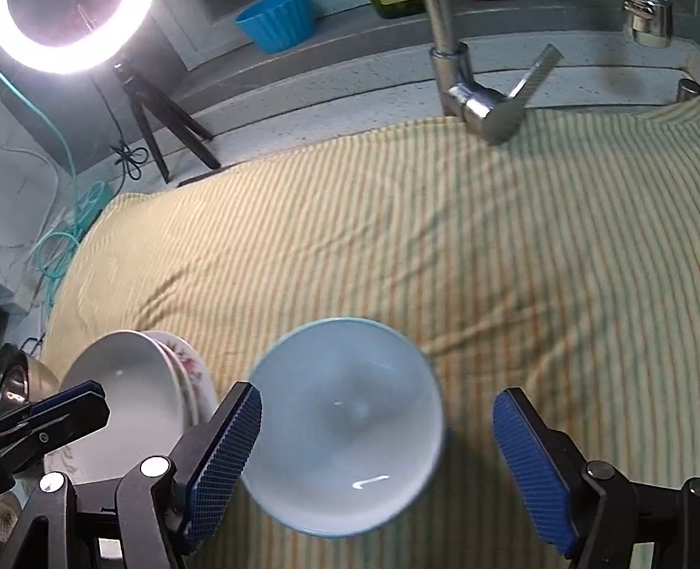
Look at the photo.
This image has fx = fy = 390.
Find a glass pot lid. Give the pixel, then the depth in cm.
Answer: no glass pot lid in view
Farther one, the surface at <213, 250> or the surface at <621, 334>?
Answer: the surface at <213, 250>
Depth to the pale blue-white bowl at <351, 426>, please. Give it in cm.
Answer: 21.8 cm
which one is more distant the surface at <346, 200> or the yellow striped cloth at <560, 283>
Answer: the surface at <346, 200>
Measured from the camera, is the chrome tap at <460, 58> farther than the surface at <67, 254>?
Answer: no
